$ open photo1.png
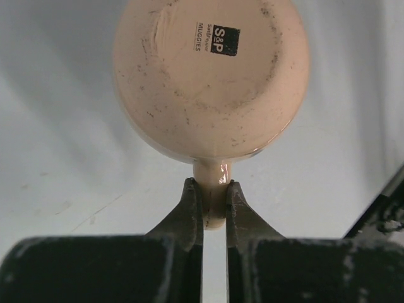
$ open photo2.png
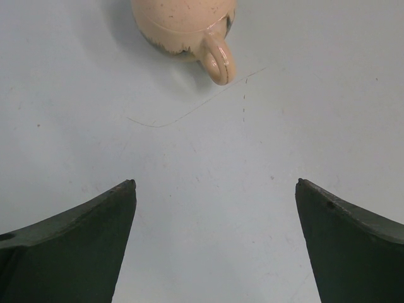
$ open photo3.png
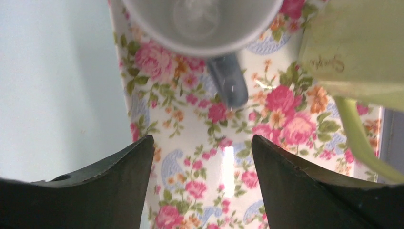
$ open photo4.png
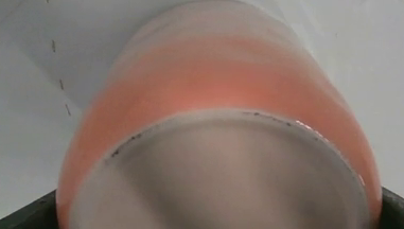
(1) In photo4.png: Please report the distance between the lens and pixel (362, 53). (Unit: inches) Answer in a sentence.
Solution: It's 7.1in away.
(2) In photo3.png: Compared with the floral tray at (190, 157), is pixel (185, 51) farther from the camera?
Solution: no
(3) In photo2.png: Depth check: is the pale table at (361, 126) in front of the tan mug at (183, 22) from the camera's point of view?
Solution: no
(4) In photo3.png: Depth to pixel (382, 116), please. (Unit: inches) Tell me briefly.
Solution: Somewhere near 7.0in.
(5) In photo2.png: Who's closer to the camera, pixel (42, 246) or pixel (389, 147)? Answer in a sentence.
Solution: I'd say pixel (42, 246).
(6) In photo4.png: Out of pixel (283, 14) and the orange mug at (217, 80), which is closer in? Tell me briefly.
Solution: The orange mug at (217, 80).
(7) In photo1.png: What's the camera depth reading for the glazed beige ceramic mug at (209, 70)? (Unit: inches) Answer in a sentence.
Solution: The depth is 4.0in.
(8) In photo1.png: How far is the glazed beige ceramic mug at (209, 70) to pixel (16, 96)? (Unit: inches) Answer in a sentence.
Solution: I'd say 5.4in.
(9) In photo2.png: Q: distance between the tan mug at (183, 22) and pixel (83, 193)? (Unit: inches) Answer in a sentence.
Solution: That's roughly 7.8in.
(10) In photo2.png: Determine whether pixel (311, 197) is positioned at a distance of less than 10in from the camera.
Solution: yes
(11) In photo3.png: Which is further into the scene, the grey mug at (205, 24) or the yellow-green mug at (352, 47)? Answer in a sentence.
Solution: The grey mug is further.
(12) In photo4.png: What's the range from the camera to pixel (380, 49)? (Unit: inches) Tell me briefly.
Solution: 7.1in from the camera.
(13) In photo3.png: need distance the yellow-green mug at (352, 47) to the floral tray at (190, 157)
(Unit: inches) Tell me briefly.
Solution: 5.5in
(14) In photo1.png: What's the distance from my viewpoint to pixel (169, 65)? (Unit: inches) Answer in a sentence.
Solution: It's about 4.0in away.
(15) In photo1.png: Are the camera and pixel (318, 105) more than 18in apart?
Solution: no
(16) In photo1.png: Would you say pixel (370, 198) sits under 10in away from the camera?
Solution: no
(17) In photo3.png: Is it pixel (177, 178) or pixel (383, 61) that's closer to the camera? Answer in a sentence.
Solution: Pixel (383, 61) is nearer the lens.
